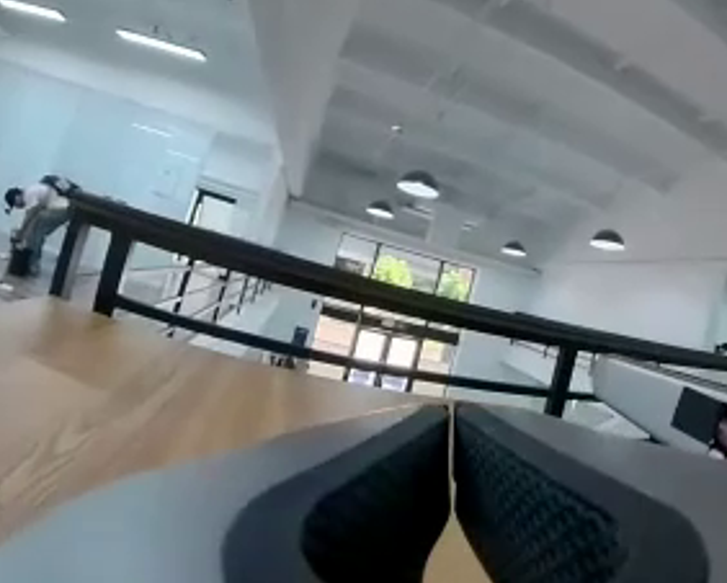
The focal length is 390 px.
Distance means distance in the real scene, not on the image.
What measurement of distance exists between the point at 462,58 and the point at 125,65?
5.48 metres

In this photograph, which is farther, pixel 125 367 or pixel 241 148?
pixel 241 148

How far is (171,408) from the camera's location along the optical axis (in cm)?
66.6

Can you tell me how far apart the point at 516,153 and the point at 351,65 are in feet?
10.48

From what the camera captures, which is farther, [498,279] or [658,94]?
[498,279]

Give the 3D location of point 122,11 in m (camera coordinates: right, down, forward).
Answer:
(-4.165, -4.221, 5.052)

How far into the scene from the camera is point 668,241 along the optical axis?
16.584 ft

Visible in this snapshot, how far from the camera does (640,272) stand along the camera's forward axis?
563.2 centimetres

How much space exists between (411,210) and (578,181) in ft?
11.04

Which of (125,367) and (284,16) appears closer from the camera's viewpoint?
(125,367)

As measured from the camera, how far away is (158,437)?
0.56 meters

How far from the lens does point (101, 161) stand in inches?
223.19

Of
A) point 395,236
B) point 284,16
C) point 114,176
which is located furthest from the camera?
point 395,236

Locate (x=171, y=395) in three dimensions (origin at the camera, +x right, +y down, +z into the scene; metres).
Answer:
(-0.355, 0.197, 0.720)

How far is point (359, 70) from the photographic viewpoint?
509.4cm

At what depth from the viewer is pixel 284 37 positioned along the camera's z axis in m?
2.05

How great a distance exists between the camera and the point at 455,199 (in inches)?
287.19

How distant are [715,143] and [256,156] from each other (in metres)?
7.25

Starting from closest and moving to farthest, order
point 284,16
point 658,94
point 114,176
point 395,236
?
point 284,16 < point 658,94 < point 114,176 < point 395,236

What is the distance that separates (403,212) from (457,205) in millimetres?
1112

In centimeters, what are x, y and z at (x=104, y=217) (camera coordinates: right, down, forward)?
(-72.2, -17.5, 101.5)

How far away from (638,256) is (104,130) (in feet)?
29.94

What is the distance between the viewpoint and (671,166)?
487.2 centimetres
